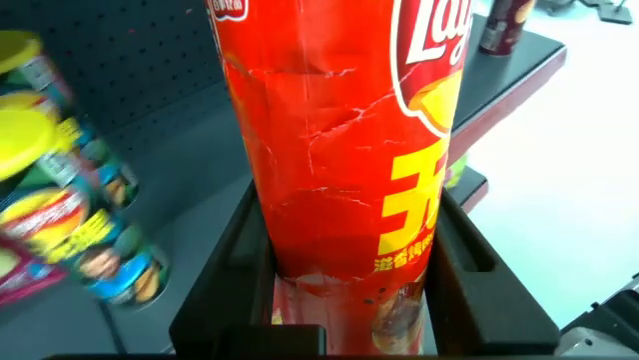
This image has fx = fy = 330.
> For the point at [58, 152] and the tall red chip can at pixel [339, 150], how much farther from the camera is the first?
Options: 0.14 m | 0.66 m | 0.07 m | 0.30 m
0.14 m
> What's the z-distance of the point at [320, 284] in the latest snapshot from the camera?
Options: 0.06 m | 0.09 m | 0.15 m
0.09 m
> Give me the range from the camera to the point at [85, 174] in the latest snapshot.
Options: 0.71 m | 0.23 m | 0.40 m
0.23 m
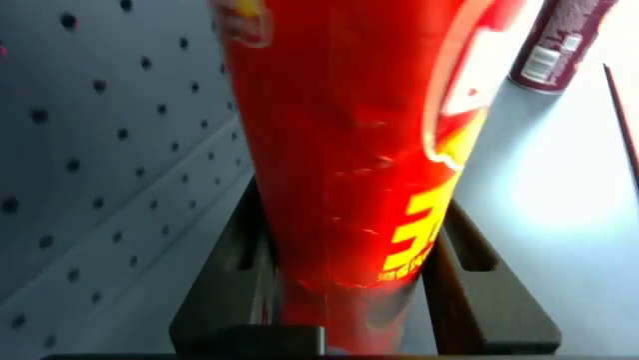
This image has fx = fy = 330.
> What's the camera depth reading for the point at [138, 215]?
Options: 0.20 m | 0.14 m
0.20 m
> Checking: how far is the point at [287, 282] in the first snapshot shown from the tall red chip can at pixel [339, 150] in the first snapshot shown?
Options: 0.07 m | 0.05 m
0.05 m
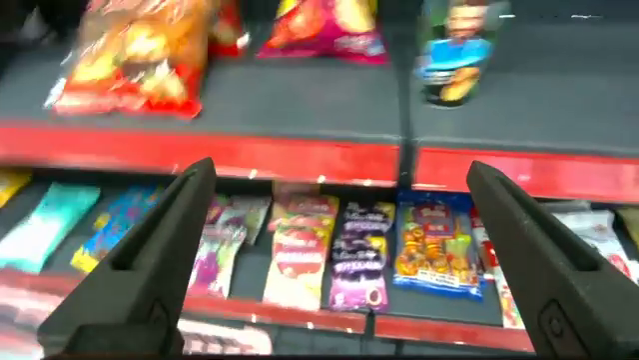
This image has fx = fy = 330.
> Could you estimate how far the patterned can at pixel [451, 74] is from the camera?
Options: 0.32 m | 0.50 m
0.32 m
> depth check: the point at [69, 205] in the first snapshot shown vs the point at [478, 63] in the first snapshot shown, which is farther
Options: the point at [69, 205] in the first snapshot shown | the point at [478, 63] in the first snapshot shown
the point at [478, 63] in the first snapshot shown
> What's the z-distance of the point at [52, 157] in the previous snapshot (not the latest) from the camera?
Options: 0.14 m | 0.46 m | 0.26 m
0.14 m
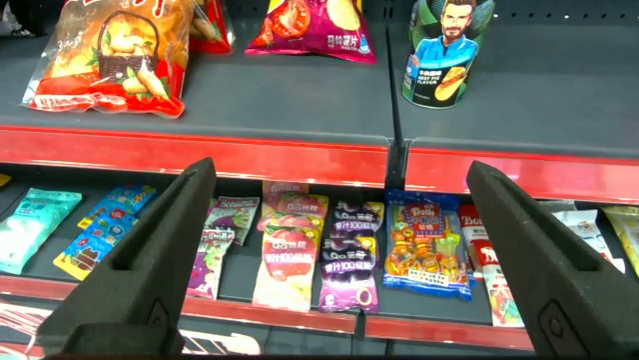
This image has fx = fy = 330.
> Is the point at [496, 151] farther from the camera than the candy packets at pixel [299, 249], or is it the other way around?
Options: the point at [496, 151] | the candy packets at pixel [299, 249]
the candy packets at pixel [299, 249]
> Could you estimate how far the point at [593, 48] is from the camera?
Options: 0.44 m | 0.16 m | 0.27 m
0.44 m
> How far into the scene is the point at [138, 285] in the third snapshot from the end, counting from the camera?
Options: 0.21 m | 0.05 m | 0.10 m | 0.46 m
0.21 m
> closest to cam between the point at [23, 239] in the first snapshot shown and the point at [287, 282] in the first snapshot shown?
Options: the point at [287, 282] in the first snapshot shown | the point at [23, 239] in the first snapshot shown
the point at [287, 282] in the first snapshot shown
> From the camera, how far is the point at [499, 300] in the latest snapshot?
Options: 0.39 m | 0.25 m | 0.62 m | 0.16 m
0.62 m
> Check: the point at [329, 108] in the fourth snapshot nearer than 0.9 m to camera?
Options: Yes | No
Yes
